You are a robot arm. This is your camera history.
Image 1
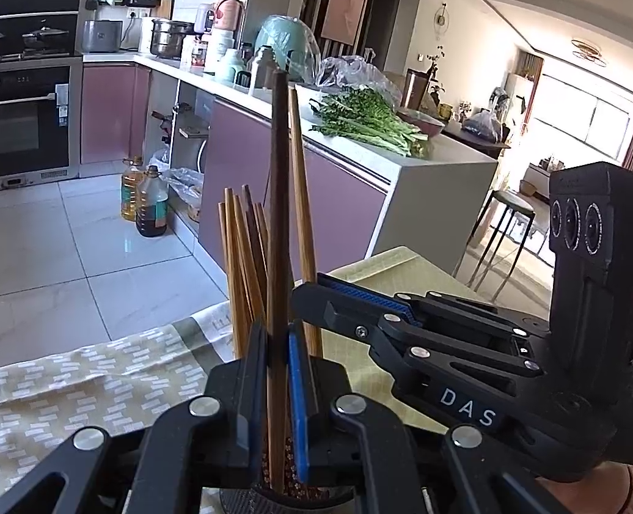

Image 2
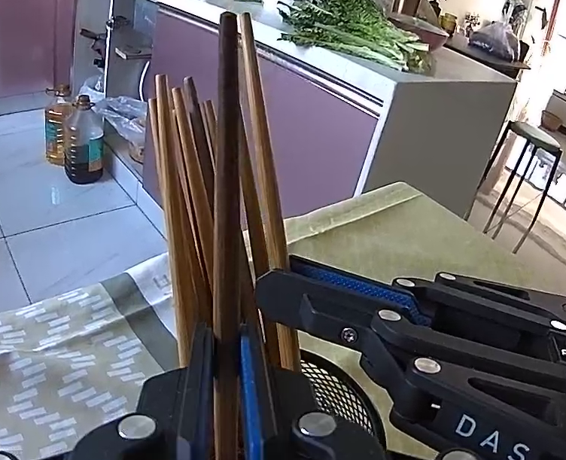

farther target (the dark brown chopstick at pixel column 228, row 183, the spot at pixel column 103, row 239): The spot at pixel column 103, row 239
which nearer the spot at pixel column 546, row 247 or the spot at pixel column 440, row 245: The spot at pixel column 440, row 245
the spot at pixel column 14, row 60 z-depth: 1.9 m
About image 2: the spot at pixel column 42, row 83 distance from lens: 2.1 m
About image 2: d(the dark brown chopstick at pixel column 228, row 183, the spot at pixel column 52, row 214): 1.6 m
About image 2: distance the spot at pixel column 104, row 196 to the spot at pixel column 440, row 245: 1.5 m
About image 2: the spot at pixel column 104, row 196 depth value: 1.7 m
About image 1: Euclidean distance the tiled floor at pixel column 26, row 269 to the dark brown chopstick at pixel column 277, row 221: 1.7 m
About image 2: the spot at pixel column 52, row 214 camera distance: 1.5 m
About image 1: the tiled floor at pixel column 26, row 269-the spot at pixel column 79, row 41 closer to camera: The tiled floor at pixel column 26, row 269
